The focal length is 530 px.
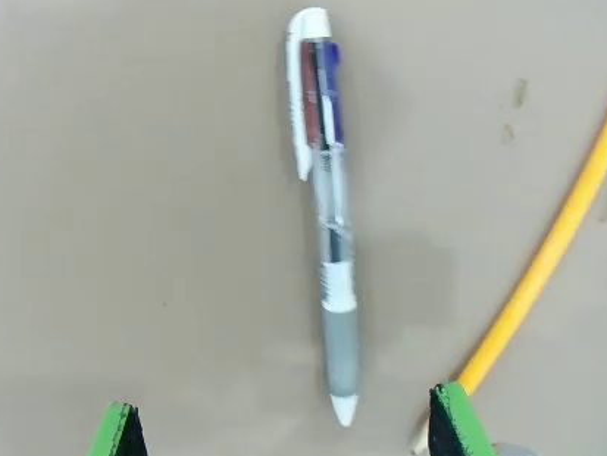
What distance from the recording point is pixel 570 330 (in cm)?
19.5

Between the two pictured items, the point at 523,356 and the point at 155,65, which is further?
the point at 523,356

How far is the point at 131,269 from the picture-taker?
0.17 m

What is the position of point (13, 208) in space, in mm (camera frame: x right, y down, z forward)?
(-95, -8, 158)

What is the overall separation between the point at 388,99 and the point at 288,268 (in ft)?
0.21

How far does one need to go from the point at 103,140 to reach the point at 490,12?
128 mm

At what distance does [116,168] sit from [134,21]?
0.05 meters

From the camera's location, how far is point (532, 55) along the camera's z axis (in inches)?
6.27

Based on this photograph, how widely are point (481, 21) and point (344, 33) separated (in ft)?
0.15

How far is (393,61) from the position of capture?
0.16m

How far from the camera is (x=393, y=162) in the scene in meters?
0.17

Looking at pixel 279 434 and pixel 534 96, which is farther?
pixel 279 434

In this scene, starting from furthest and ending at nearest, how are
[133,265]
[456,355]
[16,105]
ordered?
[456,355] → [133,265] → [16,105]

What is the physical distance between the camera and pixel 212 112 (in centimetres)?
15.6

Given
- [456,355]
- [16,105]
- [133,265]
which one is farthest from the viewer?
[456,355]

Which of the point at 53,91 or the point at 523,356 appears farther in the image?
the point at 523,356

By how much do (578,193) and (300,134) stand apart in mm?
100

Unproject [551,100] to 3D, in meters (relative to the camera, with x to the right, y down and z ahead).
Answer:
(0.085, -0.044, 0.165)

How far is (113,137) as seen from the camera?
15.5 centimetres

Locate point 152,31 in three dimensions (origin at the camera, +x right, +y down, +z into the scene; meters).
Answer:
(-0.044, -0.059, 0.146)

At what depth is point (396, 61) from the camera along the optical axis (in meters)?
0.16

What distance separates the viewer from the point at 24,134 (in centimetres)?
15.1

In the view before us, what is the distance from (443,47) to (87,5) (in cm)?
10.9
